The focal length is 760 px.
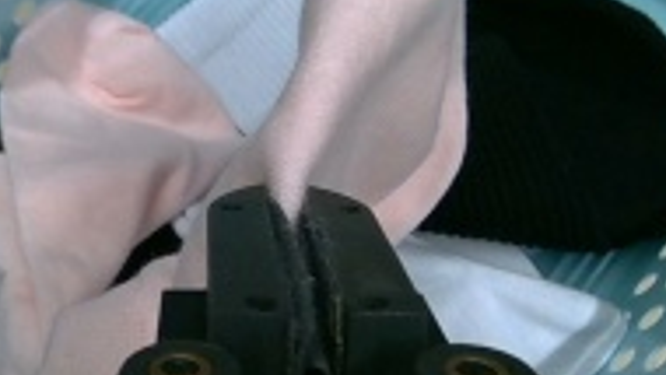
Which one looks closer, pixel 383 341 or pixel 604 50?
pixel 383 341

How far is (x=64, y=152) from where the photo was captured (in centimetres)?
20.0

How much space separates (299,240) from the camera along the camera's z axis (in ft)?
0.386

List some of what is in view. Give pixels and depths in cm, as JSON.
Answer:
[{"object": "white cloth", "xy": [247, 33], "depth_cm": 26.2}, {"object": "pink cloth", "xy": [369, 57], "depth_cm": 13.8}, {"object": "black cloth", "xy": [562, 110], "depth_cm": 25.2}]

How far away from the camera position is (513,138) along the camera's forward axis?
0.229 metres

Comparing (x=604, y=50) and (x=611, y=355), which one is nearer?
(x=611, y=355)

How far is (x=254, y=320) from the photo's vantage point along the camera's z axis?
8.1 centimetres

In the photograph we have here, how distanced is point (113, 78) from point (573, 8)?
0.486ft

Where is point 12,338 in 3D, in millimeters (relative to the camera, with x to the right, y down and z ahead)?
(-80, 37, 178)

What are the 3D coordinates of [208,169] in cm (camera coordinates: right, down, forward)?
(-3.6, -0.5, 21.5)

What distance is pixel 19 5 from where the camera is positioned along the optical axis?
0.216 metres

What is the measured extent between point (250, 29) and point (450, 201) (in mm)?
93

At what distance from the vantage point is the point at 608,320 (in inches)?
8.85

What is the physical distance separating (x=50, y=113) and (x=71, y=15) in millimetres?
34

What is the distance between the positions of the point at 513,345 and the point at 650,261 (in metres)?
0.063

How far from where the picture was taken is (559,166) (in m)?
0.228

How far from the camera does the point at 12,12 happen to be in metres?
0.215
